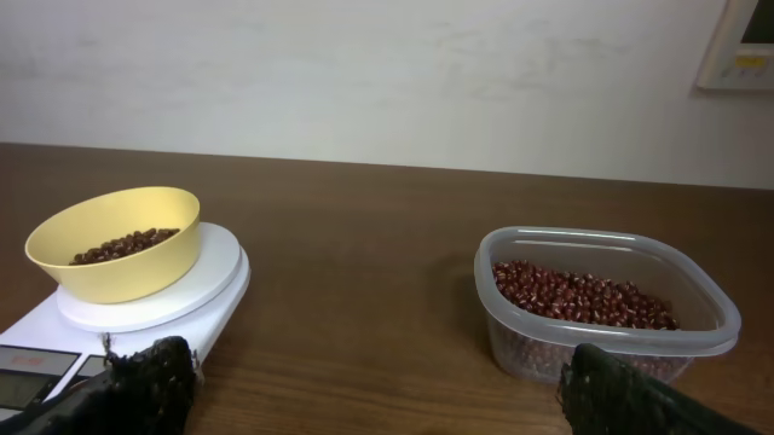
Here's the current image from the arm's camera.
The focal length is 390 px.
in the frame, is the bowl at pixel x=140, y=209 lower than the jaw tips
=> No.
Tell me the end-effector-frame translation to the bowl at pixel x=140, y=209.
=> 22.6 centimeters left, 7.2 centimeters down and 25.6 centimeters forward.
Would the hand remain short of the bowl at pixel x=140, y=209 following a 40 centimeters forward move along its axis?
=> No.
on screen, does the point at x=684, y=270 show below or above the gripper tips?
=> Above.
